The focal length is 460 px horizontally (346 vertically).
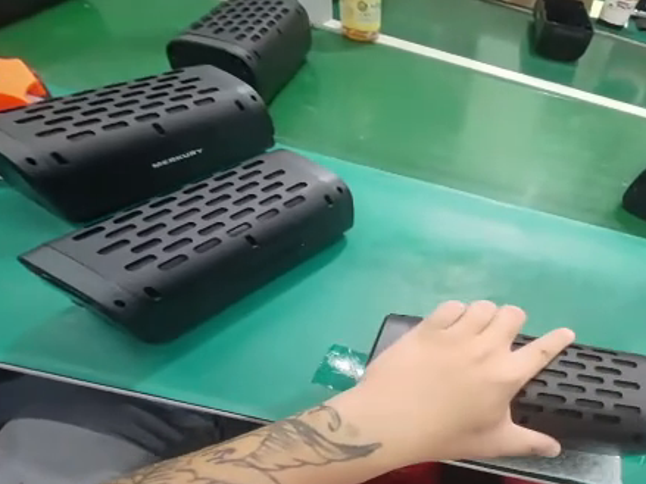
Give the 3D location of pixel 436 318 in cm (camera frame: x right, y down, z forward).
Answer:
(6.8, 6.2, 28.2)

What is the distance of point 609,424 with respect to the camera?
242 millimetres

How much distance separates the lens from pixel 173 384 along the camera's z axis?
1.316ft

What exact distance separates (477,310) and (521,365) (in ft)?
0.183

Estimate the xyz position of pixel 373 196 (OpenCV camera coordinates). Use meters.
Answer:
(0.057, -0.066, 0.538)

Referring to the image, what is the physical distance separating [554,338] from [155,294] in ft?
0.910

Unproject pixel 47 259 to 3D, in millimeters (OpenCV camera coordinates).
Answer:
(-166, 21, 377)

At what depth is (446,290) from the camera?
17.78 inches

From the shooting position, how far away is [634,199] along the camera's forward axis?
20.44 inches

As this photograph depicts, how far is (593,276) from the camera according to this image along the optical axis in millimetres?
447

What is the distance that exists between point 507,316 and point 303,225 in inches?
8.33

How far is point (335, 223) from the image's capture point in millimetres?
468

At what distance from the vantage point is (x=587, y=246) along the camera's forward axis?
1.563 feet

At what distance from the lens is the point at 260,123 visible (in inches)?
22.13

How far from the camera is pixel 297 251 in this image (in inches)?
18.08
